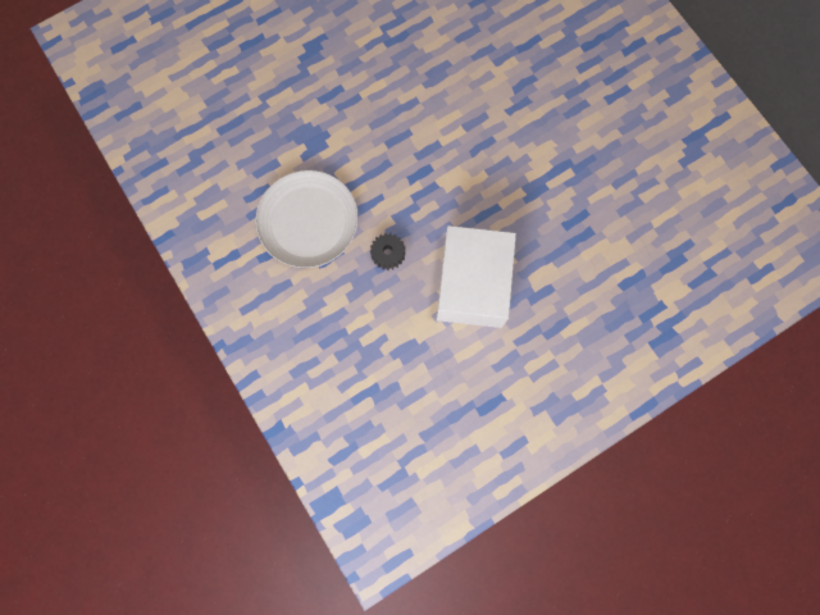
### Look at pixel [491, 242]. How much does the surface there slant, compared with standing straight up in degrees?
About 90°

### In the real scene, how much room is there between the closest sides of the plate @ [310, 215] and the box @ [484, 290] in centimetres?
About 13.0 centimetres

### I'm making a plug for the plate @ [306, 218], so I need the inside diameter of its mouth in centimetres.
About 14.6 centimetres

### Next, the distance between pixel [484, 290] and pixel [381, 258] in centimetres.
About 16.2 centimetres

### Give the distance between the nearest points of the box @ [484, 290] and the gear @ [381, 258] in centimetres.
About 5.5 centimetres

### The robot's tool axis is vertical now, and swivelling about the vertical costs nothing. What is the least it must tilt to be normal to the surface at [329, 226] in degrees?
About 0°

